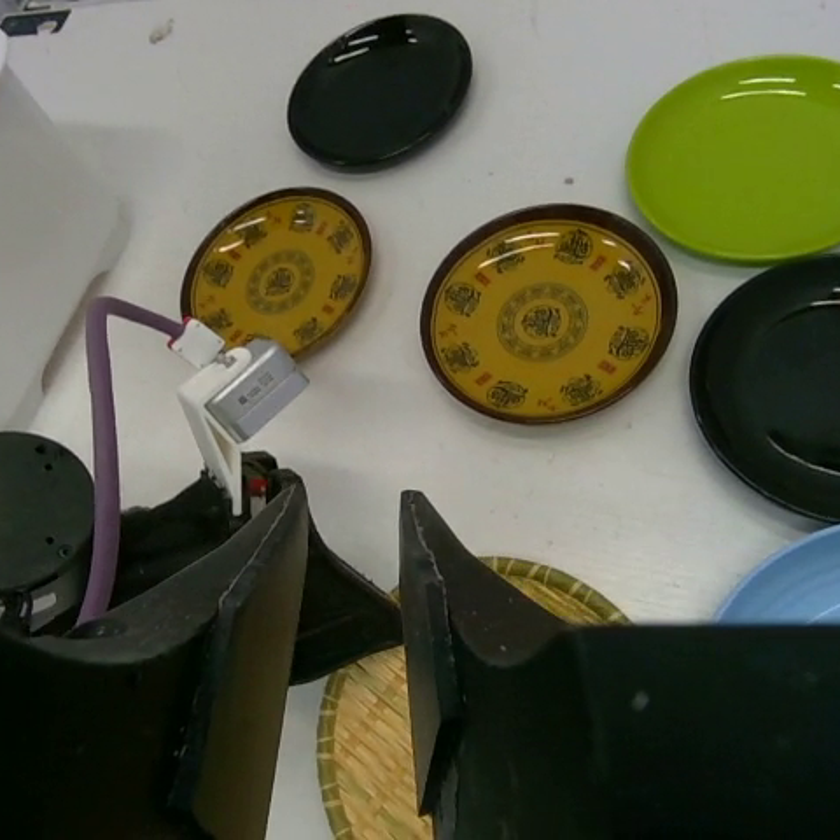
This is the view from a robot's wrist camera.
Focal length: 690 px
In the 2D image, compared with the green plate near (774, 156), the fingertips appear lower.
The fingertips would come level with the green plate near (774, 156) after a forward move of 0.305m.
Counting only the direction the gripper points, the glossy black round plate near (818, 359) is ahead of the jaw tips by 0.175m.
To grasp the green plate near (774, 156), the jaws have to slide right.
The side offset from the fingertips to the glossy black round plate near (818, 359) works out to 0.236m to the right.
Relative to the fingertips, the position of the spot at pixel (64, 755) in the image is lower.
